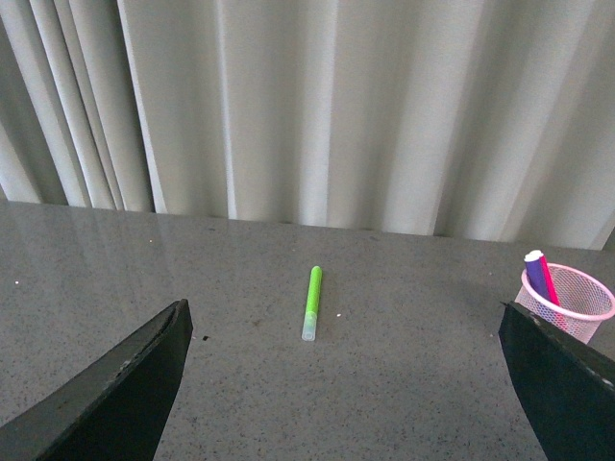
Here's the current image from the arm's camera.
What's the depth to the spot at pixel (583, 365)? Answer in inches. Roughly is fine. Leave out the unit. 3
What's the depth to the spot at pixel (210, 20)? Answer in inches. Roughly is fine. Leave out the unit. 21
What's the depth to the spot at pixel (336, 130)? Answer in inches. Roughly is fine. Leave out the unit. 23
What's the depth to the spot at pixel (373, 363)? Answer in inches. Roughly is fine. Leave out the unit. 17
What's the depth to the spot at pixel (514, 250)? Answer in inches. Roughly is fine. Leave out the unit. 26
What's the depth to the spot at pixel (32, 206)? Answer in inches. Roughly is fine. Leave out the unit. 28
